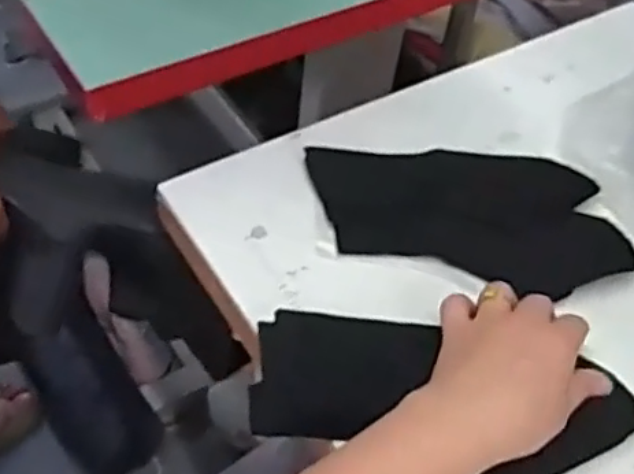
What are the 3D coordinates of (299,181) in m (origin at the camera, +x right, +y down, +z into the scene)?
(-0.014, -0.042, 0.597)

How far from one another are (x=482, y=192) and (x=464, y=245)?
53mm

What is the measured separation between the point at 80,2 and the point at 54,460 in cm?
74.5

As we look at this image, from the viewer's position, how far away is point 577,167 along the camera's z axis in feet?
2.025

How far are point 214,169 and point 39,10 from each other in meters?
0.256

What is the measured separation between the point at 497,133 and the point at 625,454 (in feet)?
0.920

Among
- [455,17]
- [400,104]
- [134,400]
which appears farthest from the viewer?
[455,17]

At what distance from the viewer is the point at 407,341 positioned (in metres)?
0.480

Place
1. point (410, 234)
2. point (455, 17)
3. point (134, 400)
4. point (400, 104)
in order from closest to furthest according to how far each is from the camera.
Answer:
point (410, 234)
point (400, 104)
point (134, 400)
point (455, 17)

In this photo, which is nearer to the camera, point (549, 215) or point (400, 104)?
point (549, 215)

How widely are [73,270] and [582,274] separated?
0.388 metres

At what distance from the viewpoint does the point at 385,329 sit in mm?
483

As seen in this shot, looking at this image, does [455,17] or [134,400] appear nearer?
[134,400]

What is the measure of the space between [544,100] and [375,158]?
0.183 meters

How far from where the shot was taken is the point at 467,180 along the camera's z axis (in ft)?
1.975

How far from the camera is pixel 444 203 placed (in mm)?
584

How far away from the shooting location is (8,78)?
1703 millimetres

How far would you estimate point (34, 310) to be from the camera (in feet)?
2.093

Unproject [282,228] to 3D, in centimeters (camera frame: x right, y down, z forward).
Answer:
(-2.5, -0.6, 57.1)

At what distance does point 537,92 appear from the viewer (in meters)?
0.690

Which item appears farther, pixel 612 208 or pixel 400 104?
pixel 400 104

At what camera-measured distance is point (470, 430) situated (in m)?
0.401

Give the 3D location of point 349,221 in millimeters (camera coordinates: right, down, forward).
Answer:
(24, -11, 573)
